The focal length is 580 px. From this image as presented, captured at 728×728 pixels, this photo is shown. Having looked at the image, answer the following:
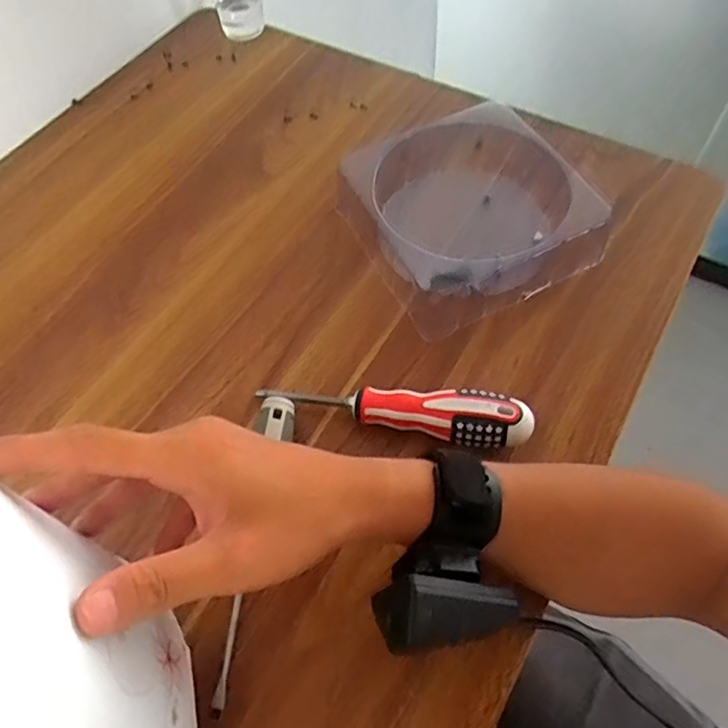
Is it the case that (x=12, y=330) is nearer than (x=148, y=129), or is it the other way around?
(x=12, y=330)

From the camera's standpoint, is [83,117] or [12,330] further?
[83,117]

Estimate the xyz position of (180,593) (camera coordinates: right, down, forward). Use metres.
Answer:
(-0.069, 0.087, 0.219)

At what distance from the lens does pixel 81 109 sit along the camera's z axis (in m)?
0.611

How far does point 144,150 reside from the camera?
560 millimetres

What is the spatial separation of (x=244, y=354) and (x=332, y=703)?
0.797 ft

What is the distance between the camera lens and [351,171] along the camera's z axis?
1.557 feet

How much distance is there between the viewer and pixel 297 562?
0.783 feet

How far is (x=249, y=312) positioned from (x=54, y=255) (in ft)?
0.602

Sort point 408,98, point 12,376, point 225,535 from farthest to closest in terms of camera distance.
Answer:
point 408,98 > point 12,376 > point 225,535

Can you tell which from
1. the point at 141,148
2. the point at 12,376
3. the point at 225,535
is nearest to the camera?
the point at 225,535

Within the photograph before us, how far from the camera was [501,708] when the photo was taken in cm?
31.5

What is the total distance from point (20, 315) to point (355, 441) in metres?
0.294

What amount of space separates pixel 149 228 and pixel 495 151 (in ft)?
1.054

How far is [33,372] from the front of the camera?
0.433m

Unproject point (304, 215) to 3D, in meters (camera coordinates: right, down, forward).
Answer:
(-0.053, -0.133, 0.517)

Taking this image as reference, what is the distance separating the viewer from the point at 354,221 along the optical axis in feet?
1.653

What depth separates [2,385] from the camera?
1.396ft

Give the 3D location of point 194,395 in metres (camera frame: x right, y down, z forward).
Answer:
(-0.124, 0.023, 0.424)

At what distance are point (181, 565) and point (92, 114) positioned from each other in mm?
548

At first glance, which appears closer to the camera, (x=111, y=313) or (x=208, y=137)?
(x=111, y=313)

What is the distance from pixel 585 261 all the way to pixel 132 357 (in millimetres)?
390

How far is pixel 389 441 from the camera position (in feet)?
1.299
